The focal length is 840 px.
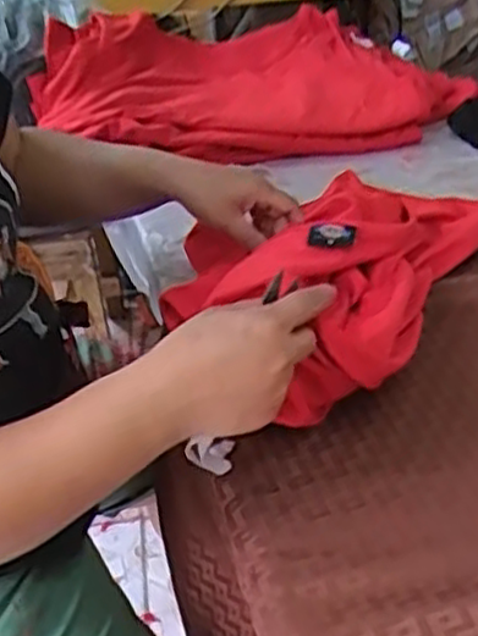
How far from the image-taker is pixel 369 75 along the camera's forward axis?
45.91 inches

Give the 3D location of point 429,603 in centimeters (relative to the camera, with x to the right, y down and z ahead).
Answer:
(11.6, 17.4, 49.6)

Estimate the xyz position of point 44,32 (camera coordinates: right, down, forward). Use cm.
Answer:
(-28.1, -41.3, 125.9)

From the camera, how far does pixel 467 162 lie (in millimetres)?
1010

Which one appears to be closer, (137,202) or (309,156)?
(137,202)

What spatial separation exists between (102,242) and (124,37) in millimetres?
516

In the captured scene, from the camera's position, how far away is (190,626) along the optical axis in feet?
2.476

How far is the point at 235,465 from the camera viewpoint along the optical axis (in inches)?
23.70

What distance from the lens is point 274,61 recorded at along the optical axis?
4.139 feet

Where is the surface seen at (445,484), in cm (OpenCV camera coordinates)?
(14.7, 11.8, 58.4)

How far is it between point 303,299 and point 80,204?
1.209 feet

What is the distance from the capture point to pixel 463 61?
6.036 ft

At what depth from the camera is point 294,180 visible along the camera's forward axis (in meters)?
1.029

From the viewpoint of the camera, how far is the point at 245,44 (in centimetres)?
132.4

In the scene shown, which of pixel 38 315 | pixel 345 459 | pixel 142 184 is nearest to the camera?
pixel 345 459

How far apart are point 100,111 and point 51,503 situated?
0.705 m

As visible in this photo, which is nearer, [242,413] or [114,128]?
[242,413]

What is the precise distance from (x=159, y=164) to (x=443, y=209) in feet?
0.972

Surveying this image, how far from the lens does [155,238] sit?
884 mm

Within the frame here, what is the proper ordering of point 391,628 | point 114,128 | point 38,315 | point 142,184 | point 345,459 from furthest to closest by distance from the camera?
point 114,128 → point 142,184 → point 38,315 → point 345,459 → point 391,628

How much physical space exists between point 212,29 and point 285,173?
71.4cm

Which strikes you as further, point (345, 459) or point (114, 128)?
point (114, 128)

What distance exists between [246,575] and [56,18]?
40.43 inches
